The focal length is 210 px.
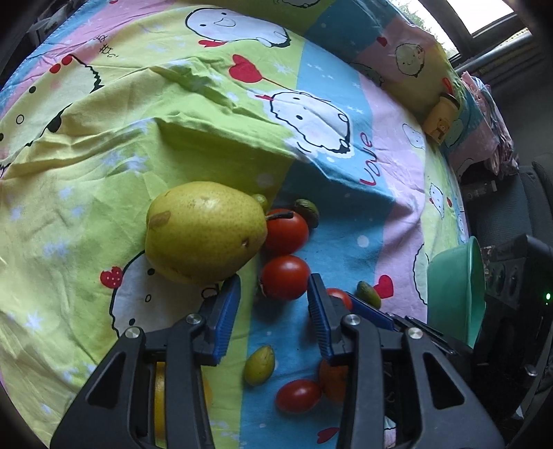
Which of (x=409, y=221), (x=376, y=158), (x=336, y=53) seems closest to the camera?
(x=409, y=221)

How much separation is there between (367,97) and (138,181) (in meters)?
0.339

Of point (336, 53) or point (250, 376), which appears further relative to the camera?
point (336, 53)

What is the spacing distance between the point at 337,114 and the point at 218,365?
0.259 meters

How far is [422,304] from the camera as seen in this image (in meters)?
0.176

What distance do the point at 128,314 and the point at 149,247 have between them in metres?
0.044

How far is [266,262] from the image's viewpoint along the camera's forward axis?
148 mm

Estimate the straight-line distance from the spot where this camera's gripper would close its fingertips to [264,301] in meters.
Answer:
0.022

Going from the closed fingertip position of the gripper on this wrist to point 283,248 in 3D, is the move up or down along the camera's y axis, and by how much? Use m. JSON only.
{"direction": "up", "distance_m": 0.020}

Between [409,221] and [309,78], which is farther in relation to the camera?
[309,78]

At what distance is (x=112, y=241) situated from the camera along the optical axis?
8.1 cm

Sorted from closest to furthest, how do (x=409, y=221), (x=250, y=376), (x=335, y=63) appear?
(x=250, y=376) < (x=409, y=221) < (x=335, y=63)

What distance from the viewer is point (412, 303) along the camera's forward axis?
17.7 cm

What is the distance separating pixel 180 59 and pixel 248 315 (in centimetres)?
21.4

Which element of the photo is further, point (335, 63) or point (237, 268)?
point (335, 63)

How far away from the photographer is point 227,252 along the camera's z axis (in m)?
0.089

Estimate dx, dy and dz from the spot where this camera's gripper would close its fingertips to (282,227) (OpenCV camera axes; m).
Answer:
(0.004, -0.034, 0.004)

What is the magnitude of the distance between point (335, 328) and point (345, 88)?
0.318 m

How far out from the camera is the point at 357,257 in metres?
0.183

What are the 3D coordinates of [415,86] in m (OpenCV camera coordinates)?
(0.325, -0.328, 0.335)

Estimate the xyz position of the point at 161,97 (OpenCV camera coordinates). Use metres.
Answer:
(-0.090, -0.100, 0.124)

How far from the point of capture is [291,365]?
0.133 meters

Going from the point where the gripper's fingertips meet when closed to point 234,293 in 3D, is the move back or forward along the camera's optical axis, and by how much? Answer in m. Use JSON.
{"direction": "back", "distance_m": 0.029}

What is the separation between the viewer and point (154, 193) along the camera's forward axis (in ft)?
0.346

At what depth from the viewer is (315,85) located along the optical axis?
0.752 ft

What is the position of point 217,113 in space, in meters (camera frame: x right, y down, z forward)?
(-0.045, -0.086, 0.140)

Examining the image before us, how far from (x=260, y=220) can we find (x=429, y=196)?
0.336 meters
